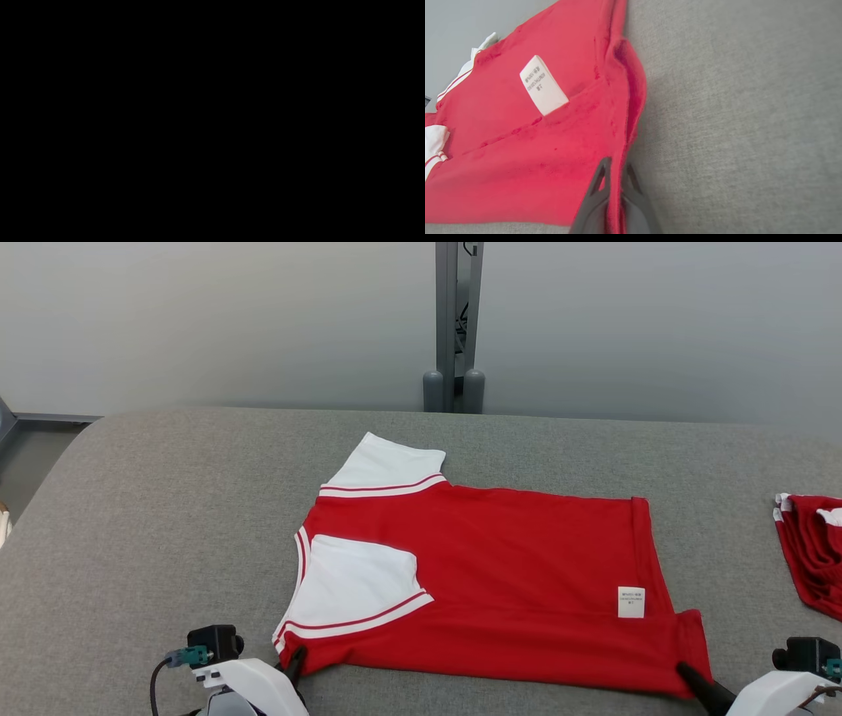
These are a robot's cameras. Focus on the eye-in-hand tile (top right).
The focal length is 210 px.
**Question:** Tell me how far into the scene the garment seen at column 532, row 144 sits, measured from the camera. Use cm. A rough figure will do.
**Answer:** The distance between the lens and the garment seen at column 532, row 144 is 15cm.

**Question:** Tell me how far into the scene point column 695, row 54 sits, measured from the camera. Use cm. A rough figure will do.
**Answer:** The distance between the lens and point column 695, row 54 is 12cm.

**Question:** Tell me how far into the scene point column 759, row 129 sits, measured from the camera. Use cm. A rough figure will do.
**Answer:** The distance between the lens and point column 759, row 129 is 9cm.

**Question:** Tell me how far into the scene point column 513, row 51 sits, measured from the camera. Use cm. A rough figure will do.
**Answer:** The distance between the lens and point column 513, row 51 is 24cm.

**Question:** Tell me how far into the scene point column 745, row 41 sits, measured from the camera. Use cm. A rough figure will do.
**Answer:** The distance between the lens and point column 745, row 41 is 11cm.

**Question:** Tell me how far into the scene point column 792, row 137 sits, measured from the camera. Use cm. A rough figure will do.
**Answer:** The distance between the lens and point column 792, row 137 is 8cm.

